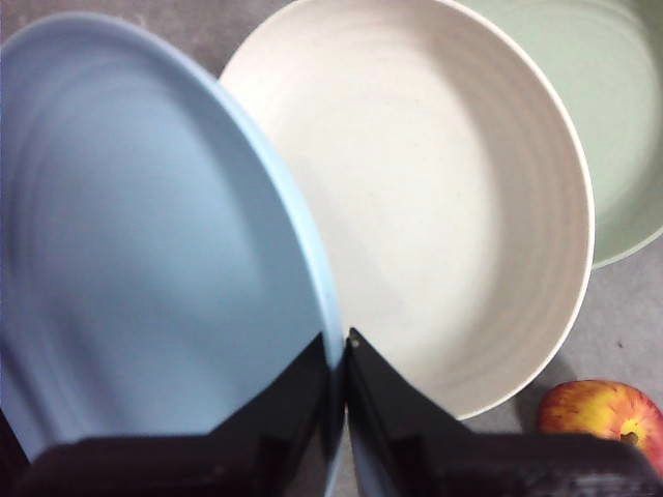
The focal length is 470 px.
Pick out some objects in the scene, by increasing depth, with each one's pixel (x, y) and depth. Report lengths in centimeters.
1. white bowl: [443, 179], 21.9 cm
2. red yellow apple: [600, 408], 29.3 cm
3. green bowl: [603, 58], 29.9 cm

